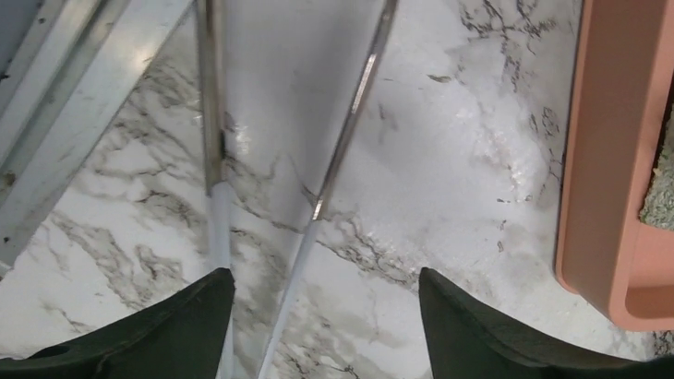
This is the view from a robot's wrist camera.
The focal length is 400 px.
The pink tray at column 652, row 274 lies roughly 0.16 m from the fingertips.
